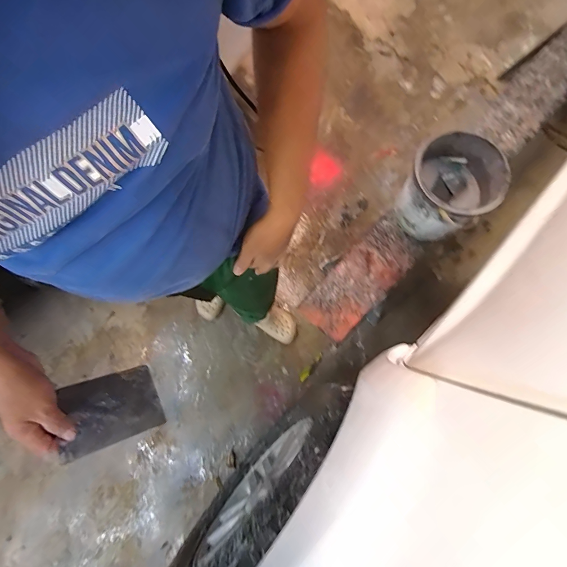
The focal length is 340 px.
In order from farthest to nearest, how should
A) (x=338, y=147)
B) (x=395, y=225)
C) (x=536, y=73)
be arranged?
(x=338, y=147)
(x=536, y=73)
(x=395, y=225)

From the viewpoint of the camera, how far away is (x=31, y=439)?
1.377 feet

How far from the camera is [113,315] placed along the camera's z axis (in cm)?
143.7

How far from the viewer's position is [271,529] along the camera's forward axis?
608 millimetres

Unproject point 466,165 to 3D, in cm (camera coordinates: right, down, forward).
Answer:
(53.5, -34.5, 99.1)

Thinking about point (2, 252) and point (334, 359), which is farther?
point (334, 359)

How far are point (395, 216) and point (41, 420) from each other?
1002mm

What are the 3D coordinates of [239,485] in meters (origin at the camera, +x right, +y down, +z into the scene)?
(-0.146, 0.678, 1.136)

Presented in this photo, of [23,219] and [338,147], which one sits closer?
[23,219]

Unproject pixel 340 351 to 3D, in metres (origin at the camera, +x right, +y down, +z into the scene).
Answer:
(0.236, 0.282, 1.399)

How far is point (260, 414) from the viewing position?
134.1 centimetres

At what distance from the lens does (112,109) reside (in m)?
0.205

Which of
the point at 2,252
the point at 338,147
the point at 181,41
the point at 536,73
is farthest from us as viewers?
the point at 338,147

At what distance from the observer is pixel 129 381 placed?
0.524 metres

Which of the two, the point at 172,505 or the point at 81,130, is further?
the point at 172,505

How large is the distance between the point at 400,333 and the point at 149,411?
109.8 centimetres

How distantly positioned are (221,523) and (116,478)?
594 mm

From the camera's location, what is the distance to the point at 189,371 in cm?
138.2

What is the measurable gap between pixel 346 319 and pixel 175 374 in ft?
2.547

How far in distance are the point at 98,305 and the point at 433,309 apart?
1.412 m

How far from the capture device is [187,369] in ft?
4.537

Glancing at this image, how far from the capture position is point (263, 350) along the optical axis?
1.399m

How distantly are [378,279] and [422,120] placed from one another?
1064 mm
